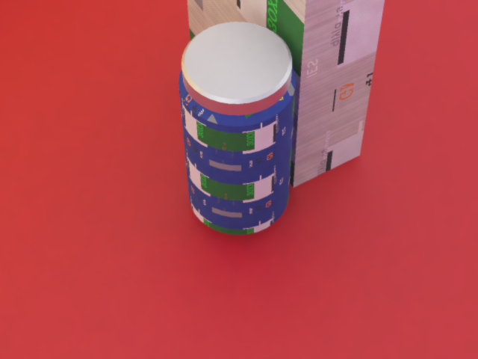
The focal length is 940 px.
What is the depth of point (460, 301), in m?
0.657
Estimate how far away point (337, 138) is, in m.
0.695
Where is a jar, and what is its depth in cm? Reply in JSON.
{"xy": [237, 126], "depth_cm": 58.1}
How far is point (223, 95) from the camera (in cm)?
57.0
